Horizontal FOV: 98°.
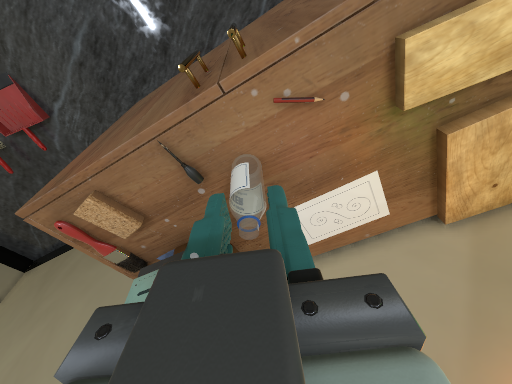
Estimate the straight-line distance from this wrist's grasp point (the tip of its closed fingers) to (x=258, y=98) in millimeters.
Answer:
240

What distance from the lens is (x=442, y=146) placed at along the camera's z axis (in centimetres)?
39.6

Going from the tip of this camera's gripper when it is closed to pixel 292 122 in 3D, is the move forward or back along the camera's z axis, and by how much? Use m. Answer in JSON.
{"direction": "forward", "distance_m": 0.212}

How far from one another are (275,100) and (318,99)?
6.7 centimetres

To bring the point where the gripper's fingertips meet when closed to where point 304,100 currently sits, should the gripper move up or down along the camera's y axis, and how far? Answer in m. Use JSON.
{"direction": "up", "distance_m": 0.151}

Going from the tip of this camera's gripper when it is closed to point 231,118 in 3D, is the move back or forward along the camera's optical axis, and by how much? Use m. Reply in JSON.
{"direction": "forward", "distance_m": 0.202}

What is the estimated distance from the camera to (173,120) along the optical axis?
359mm

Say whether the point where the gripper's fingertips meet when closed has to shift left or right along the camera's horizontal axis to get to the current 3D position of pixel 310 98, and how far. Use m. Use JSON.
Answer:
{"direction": "right", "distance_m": 0.089}

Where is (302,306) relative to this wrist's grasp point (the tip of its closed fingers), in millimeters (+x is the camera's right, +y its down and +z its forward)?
(18, 23, -95)

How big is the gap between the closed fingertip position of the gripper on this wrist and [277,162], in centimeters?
27.2

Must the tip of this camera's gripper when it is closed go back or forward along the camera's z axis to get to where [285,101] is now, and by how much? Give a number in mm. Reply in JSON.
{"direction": "forward", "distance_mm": 182}

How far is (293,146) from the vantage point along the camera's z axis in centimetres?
39.8

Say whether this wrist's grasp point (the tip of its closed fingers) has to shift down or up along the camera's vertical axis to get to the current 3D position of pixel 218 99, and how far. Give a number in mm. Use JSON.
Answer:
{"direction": "up", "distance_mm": 152}

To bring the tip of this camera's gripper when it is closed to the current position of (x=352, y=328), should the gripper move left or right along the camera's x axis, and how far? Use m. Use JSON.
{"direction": "right", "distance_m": 0.030}

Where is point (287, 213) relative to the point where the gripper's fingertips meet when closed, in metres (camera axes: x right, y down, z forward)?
(0.022, 0.001, -0.039)

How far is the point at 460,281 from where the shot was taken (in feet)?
1.437

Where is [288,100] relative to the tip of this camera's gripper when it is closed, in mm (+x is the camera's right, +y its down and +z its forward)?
(55, -150, 182)

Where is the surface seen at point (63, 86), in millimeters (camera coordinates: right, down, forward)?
(-896, -491, 1034)
